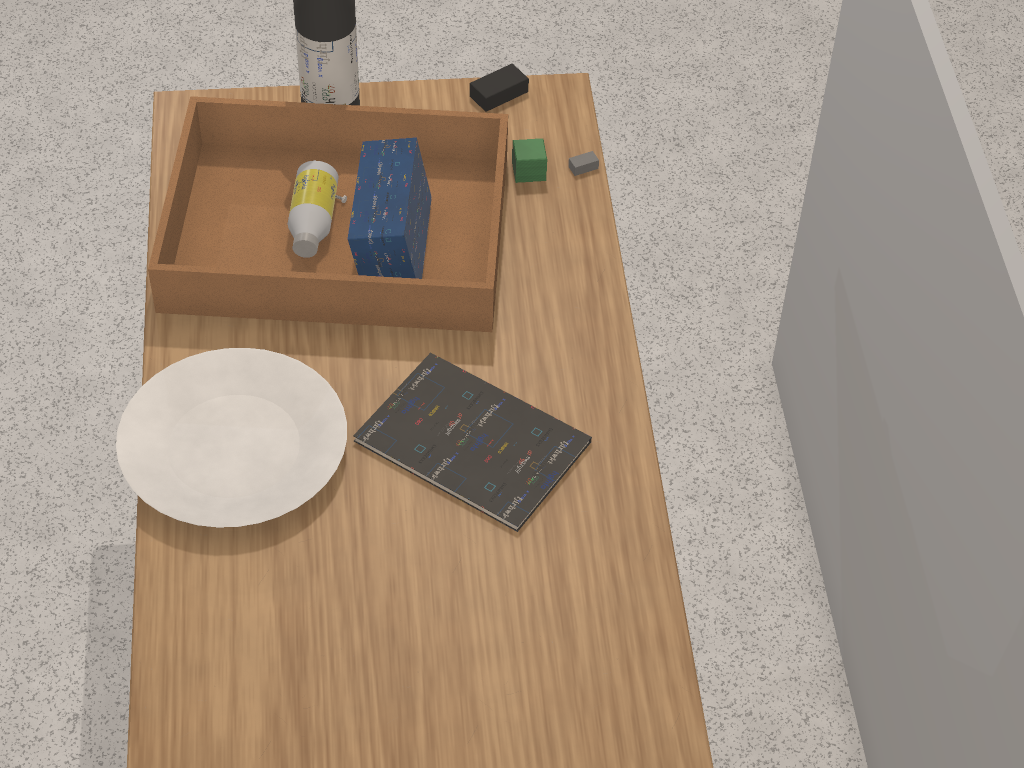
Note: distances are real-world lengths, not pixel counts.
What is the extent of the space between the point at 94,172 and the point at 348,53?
1.076 metres

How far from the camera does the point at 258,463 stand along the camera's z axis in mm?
2129

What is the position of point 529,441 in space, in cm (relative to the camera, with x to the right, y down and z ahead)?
(2.0, 6.4, 215.0)

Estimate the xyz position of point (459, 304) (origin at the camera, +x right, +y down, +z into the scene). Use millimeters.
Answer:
(-61, -92, 2234)

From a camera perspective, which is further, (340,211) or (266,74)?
(266,74)

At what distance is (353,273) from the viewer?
2.320 meters

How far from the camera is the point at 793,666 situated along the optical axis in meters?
2.727

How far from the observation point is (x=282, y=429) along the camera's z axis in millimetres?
2161

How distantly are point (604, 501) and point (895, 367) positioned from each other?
484 millimetres

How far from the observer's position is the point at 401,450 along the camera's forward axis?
213.8 centimetres

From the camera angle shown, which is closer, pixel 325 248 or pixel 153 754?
pixel 153 754

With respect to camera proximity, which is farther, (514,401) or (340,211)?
(340,211)

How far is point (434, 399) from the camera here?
7.173 feet

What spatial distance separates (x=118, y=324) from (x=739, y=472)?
1.028 meters

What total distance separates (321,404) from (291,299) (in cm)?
14.9

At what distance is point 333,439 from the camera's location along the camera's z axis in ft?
7.005

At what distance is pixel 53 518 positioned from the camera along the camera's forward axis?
9.390 feet
